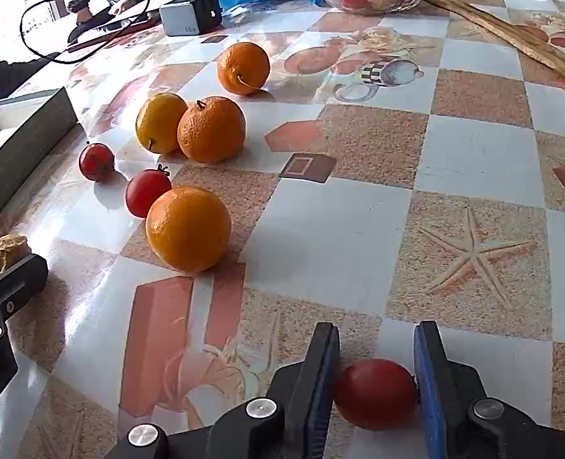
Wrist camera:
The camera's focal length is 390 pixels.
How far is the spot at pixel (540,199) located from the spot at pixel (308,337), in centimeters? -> 12 centimeters
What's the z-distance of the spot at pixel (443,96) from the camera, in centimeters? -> 22 centimeters
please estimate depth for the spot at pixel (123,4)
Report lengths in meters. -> 1.13 meters
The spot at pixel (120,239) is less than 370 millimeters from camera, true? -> Yes
